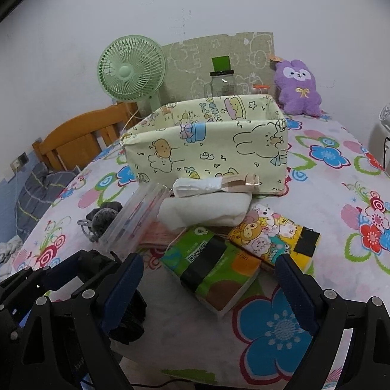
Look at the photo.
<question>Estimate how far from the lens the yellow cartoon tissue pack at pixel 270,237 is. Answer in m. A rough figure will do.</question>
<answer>0.15 m, roughly.</answer>
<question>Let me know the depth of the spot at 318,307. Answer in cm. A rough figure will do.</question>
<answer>Around 5 cm.</answer>
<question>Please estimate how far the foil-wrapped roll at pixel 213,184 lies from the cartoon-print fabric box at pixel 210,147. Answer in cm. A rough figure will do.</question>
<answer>That's roughly 4 cm.</answer>
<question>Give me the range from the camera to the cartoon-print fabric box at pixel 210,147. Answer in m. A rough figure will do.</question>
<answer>0.19 m, roughly.</answer>
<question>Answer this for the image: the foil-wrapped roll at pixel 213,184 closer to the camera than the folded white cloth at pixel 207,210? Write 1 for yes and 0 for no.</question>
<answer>0</answer>
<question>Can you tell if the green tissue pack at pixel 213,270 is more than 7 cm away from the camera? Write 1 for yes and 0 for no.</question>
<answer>1</answer>
